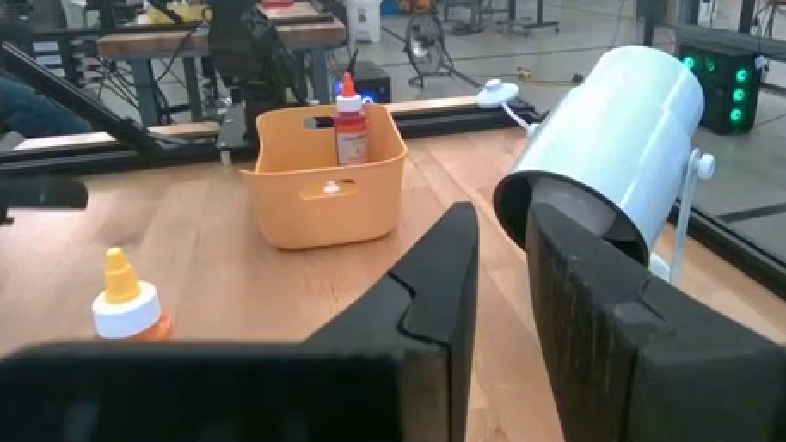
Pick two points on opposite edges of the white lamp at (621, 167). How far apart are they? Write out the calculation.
Real span ≈ 14.0 cm
Edge pixels: (498, 188), (707, 154)
Span in the image = √((707 - 498)² + (188 - 154)²) = 212 px
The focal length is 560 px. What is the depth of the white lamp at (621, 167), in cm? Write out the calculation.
Distance = focal length · real span / span in the image = 560 · 14.0 / 212 = 37.0 cm
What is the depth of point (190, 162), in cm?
67.9
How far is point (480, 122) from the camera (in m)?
0.782
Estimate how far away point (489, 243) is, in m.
0.484
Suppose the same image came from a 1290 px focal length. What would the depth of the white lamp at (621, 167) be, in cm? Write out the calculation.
Distance = focal length · real span / span in the image = 1290 · 14.0 / 212 = 85.2 cm
